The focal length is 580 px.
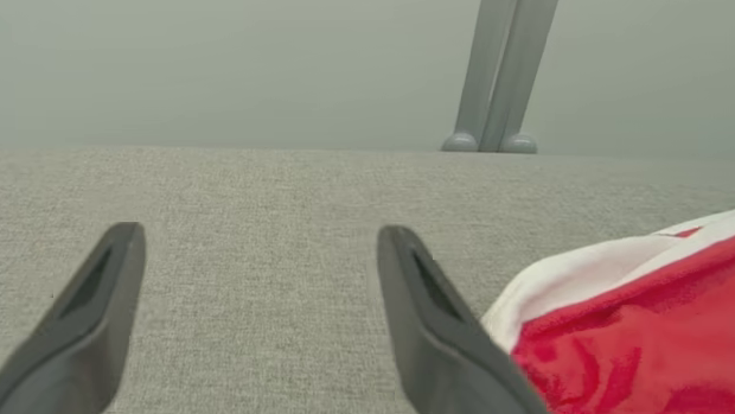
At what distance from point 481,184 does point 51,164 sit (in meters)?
0.259

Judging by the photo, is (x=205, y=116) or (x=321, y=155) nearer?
(x=321, y=155)

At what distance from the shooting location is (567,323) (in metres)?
0.203

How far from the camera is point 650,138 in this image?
74.2cm

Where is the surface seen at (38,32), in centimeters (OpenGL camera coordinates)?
(-35.7, 19.4, -57.8)

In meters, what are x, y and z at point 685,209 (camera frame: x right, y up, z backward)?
(0.166, -0.001, -0.345)

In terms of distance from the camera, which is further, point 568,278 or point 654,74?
point 654,74

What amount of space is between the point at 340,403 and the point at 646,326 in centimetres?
10.0

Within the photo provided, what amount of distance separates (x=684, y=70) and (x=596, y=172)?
0.400m

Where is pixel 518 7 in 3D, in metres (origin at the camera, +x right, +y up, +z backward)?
(0.152, 0.206, -0.640)

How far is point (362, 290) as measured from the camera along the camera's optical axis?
0.253 metres

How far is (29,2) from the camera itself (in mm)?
559

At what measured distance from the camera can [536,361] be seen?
18.5cm

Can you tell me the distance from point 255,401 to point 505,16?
0.549 metres

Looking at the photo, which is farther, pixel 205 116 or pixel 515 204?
pixel 205 116

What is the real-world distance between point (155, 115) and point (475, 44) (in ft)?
1.193

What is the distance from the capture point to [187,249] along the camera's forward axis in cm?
26.2

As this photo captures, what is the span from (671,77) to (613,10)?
110 mm

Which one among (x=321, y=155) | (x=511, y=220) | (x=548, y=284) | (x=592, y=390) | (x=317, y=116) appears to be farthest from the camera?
(x=317, y=116)

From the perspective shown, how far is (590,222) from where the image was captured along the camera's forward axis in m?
0.321

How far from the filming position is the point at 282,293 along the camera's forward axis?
0.244m

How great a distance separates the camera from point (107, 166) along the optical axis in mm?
333

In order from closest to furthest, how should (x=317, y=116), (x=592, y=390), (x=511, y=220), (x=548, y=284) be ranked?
1. (x=592, y=390)
2. (x=548, y=284)
3. (x=511, y=220)
4. (x=317, y=116)
